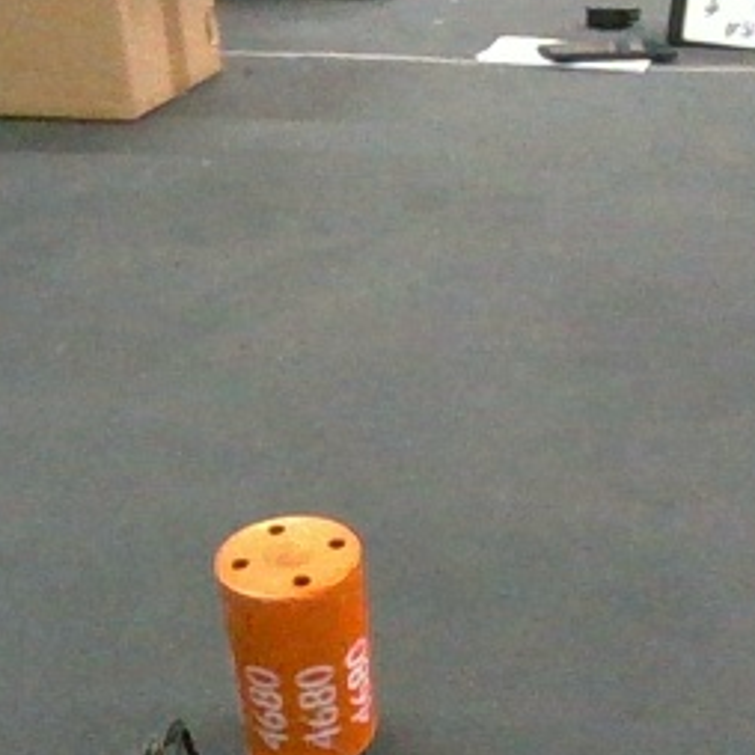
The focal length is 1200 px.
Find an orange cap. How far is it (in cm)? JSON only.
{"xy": [295, 646], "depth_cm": 36.4}
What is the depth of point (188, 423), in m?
0.625
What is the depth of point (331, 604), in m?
0.363
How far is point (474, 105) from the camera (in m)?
1.254
